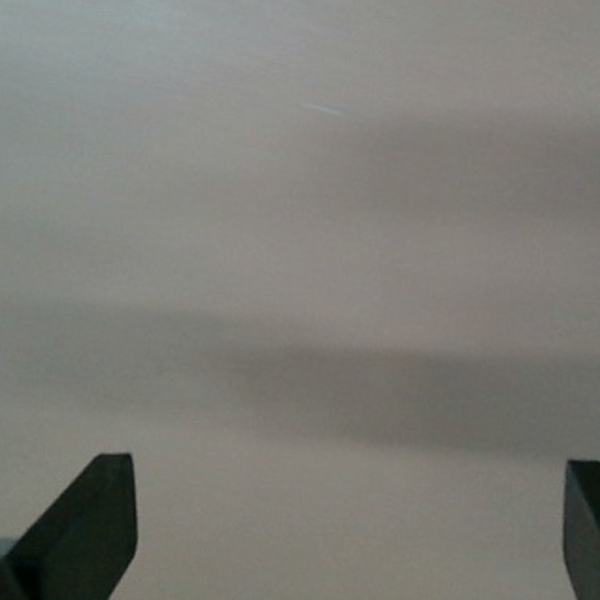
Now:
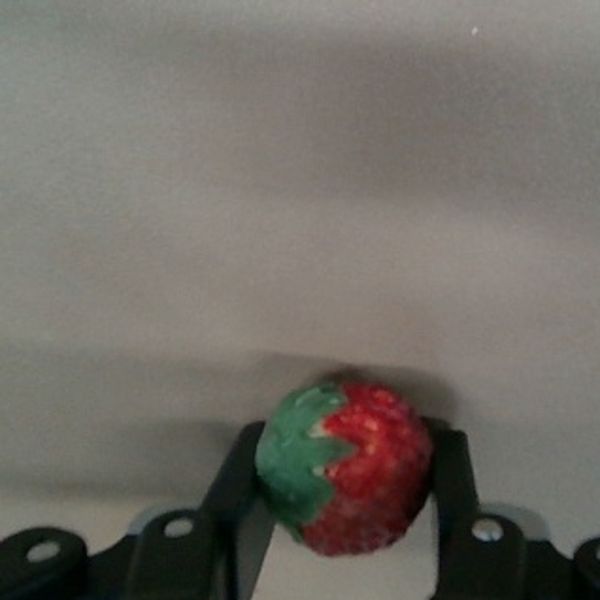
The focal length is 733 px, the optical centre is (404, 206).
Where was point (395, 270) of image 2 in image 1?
out of view
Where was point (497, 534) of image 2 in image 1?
on the gripper
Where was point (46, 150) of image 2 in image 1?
out of view
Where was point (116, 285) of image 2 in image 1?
out of view
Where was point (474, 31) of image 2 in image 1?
out of view
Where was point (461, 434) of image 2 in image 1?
on the gripper
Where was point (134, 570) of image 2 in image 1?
on the gripper
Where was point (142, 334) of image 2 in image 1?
out of view
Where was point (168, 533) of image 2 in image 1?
on the gripper
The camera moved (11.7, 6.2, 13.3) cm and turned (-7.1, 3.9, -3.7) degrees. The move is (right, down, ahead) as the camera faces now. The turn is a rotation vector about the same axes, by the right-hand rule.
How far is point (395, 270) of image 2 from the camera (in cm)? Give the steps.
Match in image 1: out of view, so can't triangulate
Depth: about 14.2 cm
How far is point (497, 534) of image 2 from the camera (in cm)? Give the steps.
Match in image 1: it moves with the camera, so can't triangulate
Depth: about 11.5 cm
